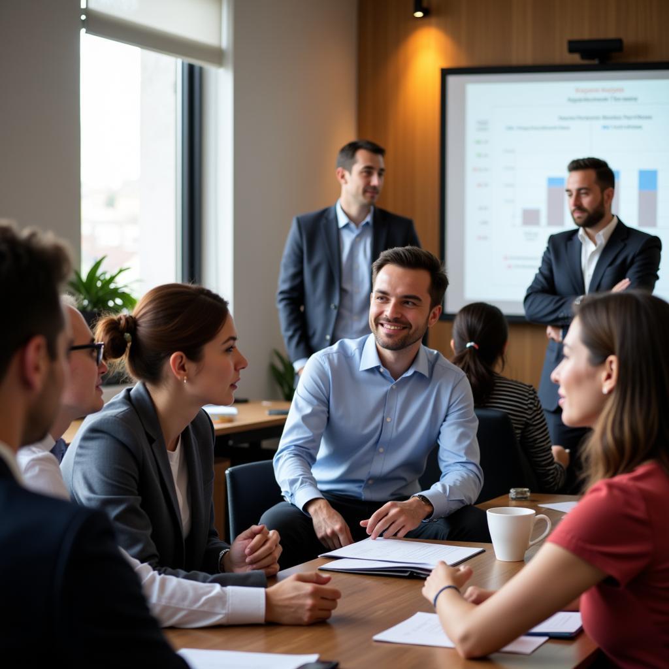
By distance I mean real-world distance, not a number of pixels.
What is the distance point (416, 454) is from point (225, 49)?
133 inches

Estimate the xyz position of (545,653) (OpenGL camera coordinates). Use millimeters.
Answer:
(322, -488, -1437)

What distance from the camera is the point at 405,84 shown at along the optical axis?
6.55 metres

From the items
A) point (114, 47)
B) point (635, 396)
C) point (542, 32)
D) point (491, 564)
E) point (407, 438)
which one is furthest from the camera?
point (542, 32)

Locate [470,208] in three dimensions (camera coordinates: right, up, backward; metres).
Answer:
(0.91, 0.84, -6.29)

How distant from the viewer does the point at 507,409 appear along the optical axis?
3.40 m

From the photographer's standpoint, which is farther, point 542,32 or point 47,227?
point 542,32

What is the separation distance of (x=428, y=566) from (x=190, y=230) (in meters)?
4.02

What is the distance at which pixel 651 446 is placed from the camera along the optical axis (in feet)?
4.68

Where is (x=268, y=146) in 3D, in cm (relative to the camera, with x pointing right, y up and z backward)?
(-41, 117, -583)

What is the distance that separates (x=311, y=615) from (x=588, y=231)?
3.44m

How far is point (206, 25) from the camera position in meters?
5.34

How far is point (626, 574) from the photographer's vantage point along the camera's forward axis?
1354 millimetres

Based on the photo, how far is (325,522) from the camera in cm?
248

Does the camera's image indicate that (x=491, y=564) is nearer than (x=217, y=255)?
Yes

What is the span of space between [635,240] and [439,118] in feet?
7.64

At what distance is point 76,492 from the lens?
75.2 inches

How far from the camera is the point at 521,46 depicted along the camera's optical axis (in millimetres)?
6238

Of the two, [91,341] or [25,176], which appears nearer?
[91,341]

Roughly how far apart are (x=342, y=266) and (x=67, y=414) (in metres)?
3.02

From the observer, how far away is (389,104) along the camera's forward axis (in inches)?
261

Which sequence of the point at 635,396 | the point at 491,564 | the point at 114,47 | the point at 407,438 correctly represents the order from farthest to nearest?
the point at 114,47 → the point at 407,438 → the point at 491,564 → the point at 635,396

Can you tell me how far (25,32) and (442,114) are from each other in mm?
3026
